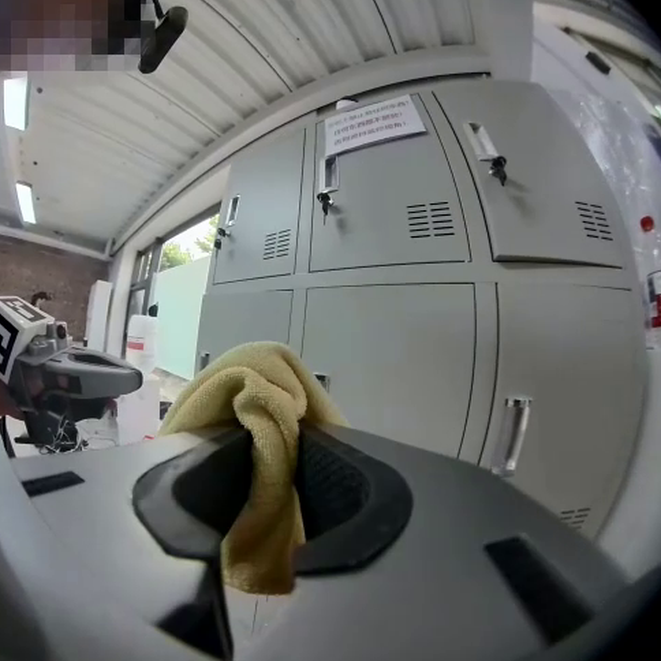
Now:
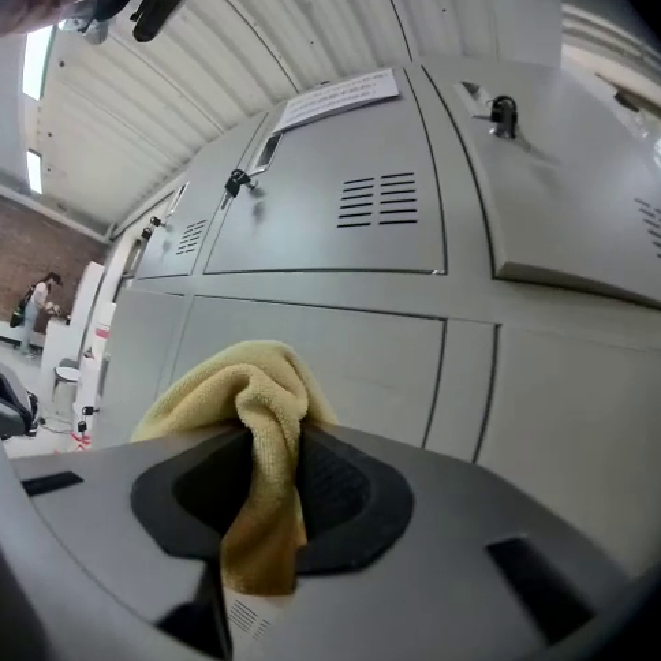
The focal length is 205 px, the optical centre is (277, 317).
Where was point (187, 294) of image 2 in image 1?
[297, 288]
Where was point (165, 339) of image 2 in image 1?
[284, 324]
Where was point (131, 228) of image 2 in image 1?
[132, 241]
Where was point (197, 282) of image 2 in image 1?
[304, 278]
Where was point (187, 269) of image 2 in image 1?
[288, 270]
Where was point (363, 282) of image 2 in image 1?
[432, 268]
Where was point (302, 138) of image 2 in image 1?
[356, 162]
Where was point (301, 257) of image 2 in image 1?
[391, 256]
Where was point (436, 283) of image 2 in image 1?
[467, 266]
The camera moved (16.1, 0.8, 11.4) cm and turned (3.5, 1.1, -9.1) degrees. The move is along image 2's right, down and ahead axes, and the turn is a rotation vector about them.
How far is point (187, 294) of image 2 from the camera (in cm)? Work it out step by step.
Match in image 1: (297, 288)
Lens distortion: small
Corrected for the turn = (297, 288) rotated by (-3.5, -1.1, 9.1) degrees = (296, 304)
Parallax in x = 296 - 187 = 109 px
Pixels from centre = 296 - 277 = 19 px
Depth = (focal length * move right - pixels from centre * move ahead) / parallax = (205 * 16.1 - 19 * 11.4) / 109 = (3300.5 - 216.6) / 109 = 3083.9 / 109 = 28.3 cm
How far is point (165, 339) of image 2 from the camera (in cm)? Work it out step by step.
Match in image 1: (284, 324)
Lens distortion: too large to triangulate
Depth by eye ~ 27.5 cm
